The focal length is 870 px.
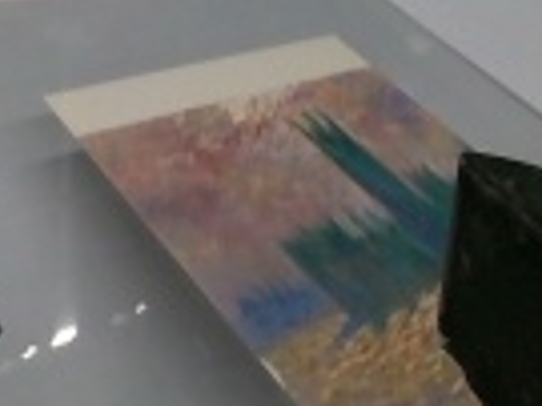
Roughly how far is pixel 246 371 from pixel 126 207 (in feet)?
0.224

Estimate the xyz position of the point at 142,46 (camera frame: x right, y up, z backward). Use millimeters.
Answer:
(-51, 62, -341)

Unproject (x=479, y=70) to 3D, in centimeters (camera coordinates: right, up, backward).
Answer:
(9.6, 6.2, -42.5)

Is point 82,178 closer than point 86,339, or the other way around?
point 86,339

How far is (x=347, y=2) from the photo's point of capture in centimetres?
41.5

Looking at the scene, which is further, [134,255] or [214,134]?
[214,134]

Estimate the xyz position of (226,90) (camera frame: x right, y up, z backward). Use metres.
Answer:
(-0.018, 0.044, -0.344)

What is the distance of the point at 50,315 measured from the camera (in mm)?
252

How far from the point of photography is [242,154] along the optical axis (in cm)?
32.6

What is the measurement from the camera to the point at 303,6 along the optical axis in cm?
39.9

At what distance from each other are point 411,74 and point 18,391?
23.8 cm

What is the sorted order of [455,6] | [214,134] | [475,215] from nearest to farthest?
1. [475,215]
2. [214,134]
3. [455,6]

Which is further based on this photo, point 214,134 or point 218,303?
point 214,134

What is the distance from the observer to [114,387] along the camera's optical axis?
9.70 inches

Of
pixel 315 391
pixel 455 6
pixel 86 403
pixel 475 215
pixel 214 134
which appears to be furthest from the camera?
pixel 455 6

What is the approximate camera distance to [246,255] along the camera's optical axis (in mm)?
296

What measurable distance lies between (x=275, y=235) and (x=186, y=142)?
4.7cm

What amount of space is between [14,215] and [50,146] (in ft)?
0.110

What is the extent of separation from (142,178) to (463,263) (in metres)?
0.207

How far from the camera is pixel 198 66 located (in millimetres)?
346

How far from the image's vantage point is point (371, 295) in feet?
1.007

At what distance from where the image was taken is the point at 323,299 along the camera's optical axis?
0.975 feet

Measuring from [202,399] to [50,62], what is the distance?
0.140 m
